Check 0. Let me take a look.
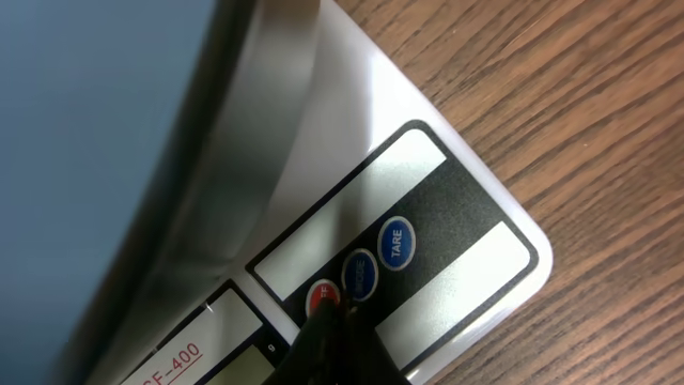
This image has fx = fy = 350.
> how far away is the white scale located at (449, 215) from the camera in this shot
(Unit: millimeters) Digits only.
100
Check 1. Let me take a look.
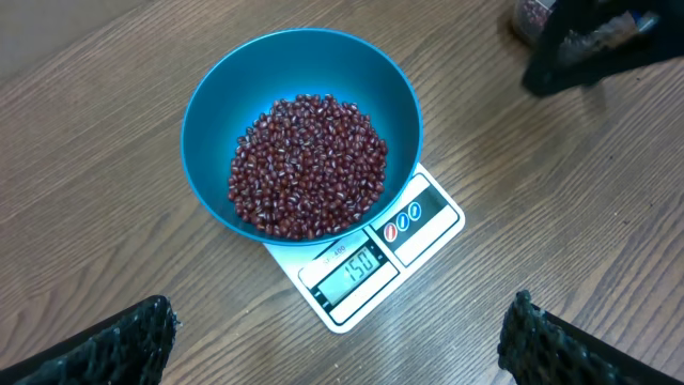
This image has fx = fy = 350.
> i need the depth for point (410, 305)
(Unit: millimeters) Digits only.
297
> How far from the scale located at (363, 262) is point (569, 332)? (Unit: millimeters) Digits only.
225
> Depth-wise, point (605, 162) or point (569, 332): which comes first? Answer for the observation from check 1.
point (569, 332)
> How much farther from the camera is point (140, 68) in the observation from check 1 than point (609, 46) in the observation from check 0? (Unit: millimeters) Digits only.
272
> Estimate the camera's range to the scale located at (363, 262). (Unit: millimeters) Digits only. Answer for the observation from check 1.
294
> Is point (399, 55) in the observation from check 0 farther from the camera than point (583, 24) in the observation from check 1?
No.
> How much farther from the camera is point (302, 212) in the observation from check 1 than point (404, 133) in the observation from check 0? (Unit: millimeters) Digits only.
166
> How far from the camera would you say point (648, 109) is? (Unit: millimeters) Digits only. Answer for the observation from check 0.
110
